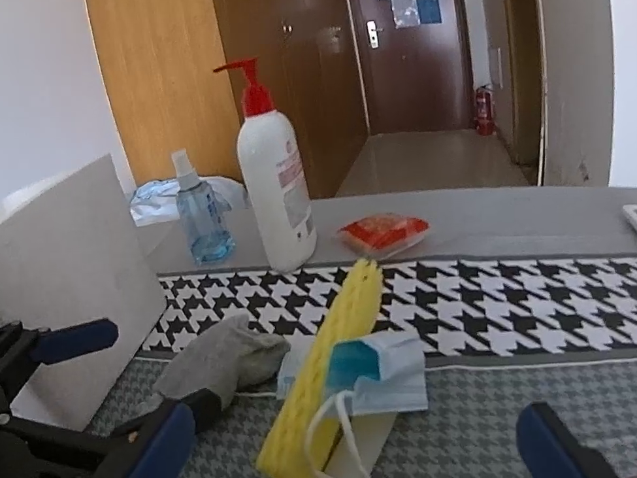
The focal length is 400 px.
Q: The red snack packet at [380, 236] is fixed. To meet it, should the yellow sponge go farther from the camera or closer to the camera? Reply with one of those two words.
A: farther
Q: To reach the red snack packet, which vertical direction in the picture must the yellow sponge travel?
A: up
